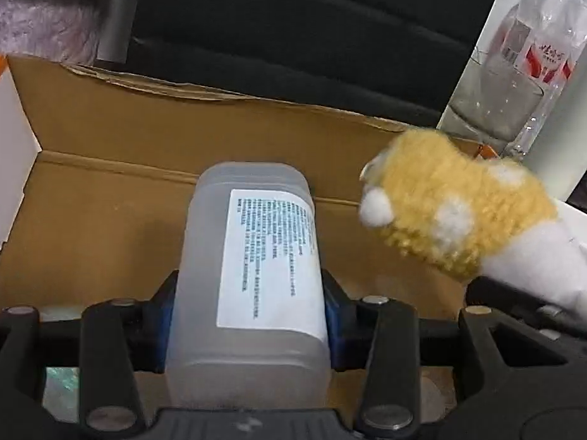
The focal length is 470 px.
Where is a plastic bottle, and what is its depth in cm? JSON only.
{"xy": [246, 344], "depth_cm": 9.9}
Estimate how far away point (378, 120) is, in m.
0.292
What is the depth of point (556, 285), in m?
0.155
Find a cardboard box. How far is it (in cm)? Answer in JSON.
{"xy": [50, 190], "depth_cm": 26.0}
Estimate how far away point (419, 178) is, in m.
0.183
